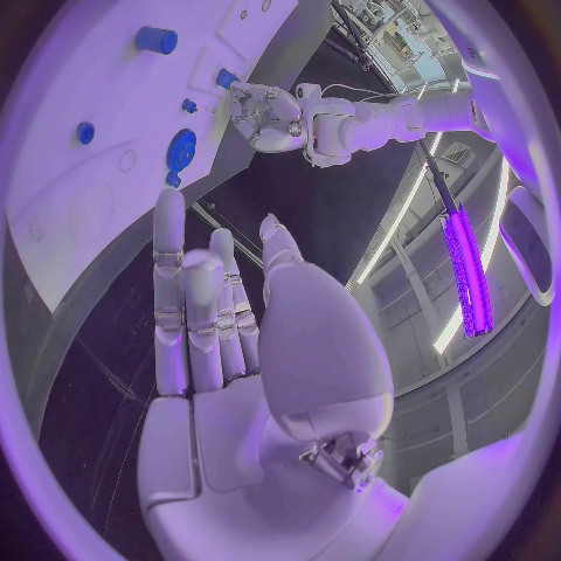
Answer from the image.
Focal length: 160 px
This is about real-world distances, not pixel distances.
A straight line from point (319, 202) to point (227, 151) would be eighty-four centimetres long.
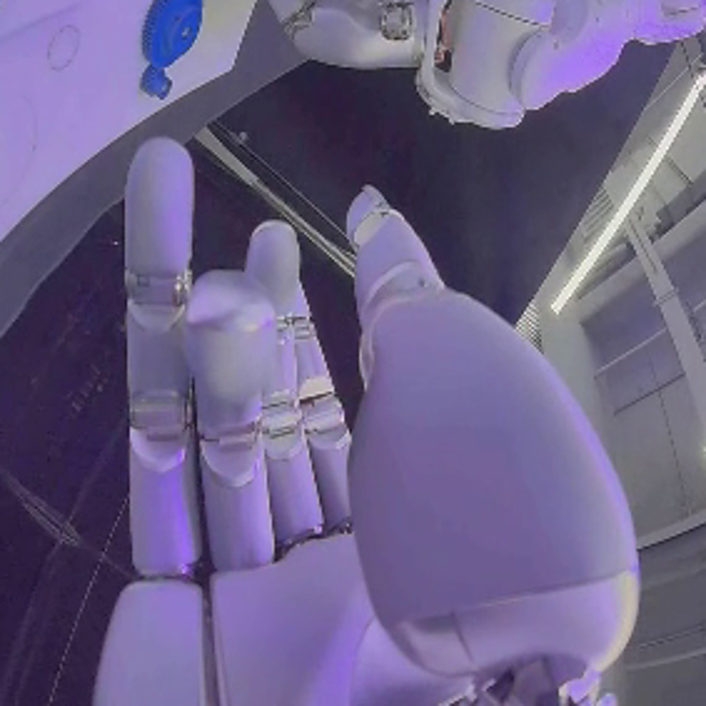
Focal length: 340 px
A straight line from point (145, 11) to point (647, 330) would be three hundred sixteen centimetres long.
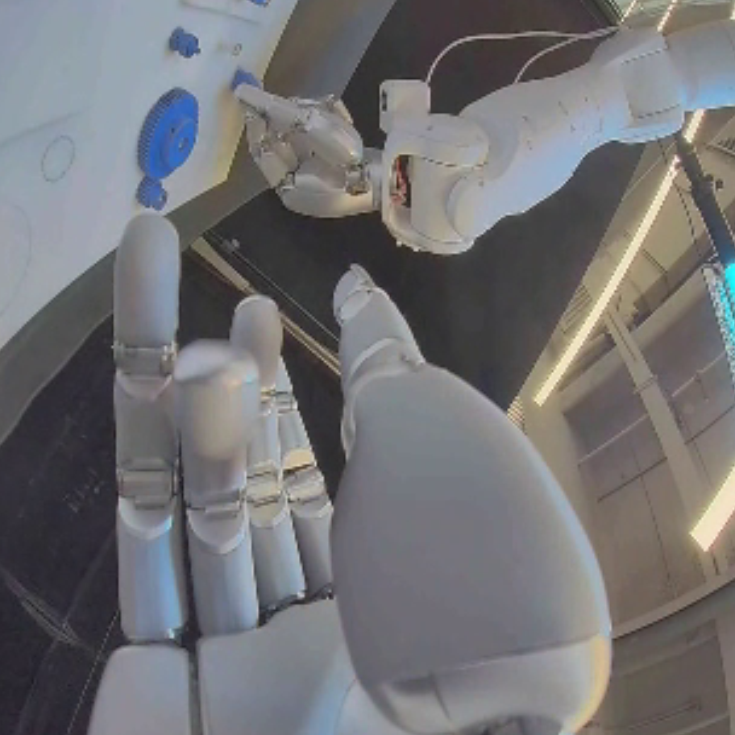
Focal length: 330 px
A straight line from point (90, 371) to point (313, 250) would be seventy-one centimetres long.
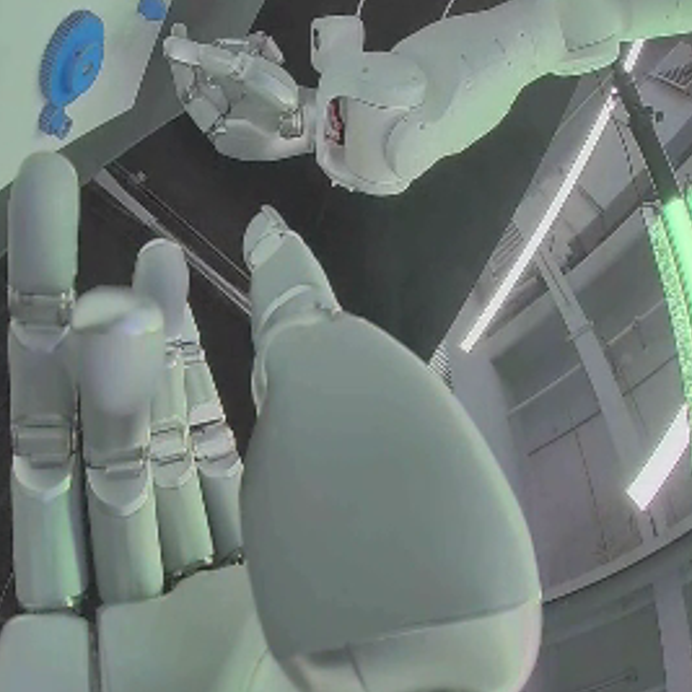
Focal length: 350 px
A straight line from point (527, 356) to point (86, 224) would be three hundred eighteen centimetres long.
